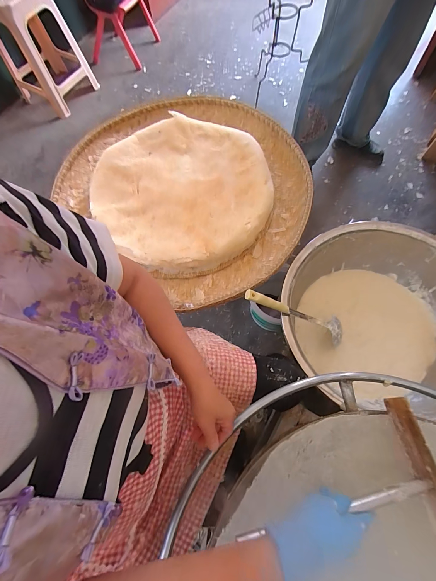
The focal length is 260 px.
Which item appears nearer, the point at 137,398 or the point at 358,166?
the point at 137,398

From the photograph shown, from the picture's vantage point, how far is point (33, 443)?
0.194 m

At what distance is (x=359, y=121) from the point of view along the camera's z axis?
4.470ft

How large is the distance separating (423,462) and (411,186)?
1408 mm

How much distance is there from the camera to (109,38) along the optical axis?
182.2 centimetres

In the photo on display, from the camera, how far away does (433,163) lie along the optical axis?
1.358 meters

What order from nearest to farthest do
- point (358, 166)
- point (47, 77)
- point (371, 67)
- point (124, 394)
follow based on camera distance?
point (124, 394) < point (371, 67) < point (358, 166) < point (47, 77)

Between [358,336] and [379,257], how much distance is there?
0.266 m

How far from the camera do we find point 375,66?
118.3cm

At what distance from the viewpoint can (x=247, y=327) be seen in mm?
1092

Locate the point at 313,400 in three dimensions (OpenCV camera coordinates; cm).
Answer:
(24.5, 28.8, 65.9)

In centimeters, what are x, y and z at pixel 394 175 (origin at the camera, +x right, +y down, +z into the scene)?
(89.5, -57.2, 137.4)

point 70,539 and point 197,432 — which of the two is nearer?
point 70,539

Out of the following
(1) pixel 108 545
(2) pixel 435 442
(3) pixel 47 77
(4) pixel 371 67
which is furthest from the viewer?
(3) pixel 47 77

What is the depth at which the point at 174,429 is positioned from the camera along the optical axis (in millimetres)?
474

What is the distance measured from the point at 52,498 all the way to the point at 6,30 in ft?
7.437

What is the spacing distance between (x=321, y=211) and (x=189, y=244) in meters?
0.892

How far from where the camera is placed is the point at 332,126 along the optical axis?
1.128m

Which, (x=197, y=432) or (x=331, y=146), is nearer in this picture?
(x=197, y=432)

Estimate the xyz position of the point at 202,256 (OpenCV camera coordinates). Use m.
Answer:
(-0.041, -0.086, 0.713)

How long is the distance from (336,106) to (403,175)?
0.612 meters

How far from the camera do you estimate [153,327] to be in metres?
0.409

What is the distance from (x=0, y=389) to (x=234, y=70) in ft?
7.324
